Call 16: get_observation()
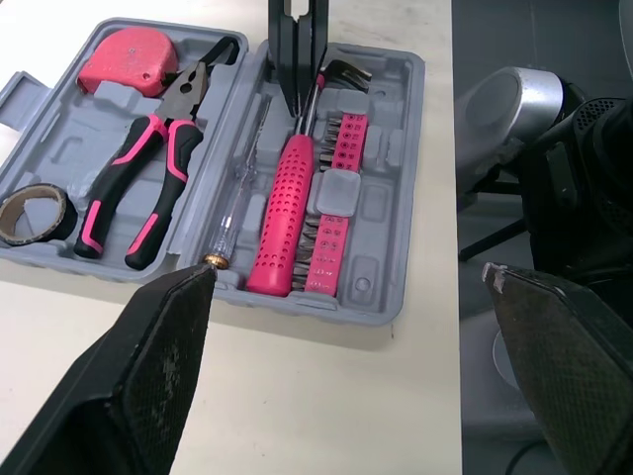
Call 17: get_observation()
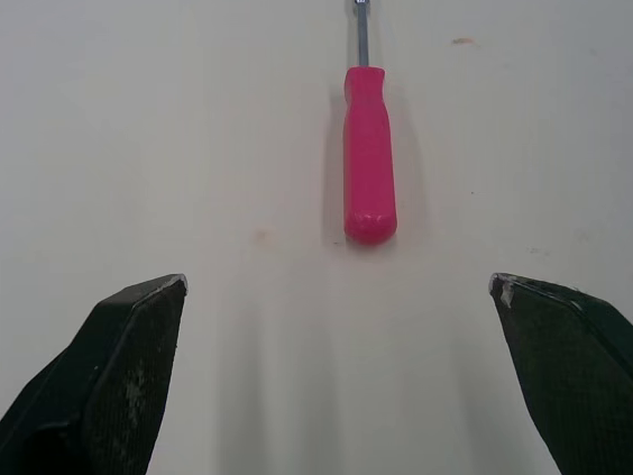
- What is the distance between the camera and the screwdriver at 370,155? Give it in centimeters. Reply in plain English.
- I'd estimate 17.4 cm.
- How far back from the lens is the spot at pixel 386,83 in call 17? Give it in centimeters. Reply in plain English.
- About 21.4 cm.
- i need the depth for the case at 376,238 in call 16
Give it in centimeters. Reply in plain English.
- About 22.9 cm.
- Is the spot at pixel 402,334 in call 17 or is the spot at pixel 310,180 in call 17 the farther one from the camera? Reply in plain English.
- The spot at pixel 310,180 in call 17 is more distant.
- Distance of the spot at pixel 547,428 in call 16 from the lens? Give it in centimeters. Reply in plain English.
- It's roughly 7.7 cm from the lens.
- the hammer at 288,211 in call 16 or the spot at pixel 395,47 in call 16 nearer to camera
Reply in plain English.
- The hammer at 288,211 in call 16, it seems.
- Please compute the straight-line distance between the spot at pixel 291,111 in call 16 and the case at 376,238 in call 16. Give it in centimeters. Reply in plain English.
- 9.1 cm
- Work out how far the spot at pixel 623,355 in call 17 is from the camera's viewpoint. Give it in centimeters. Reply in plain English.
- Depth: 6.4 cm.
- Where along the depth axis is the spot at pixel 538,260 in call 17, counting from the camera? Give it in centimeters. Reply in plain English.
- About 17.6 cm.
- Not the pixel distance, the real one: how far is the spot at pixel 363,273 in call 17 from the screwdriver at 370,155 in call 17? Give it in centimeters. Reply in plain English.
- The distance is about 4.6 cm.
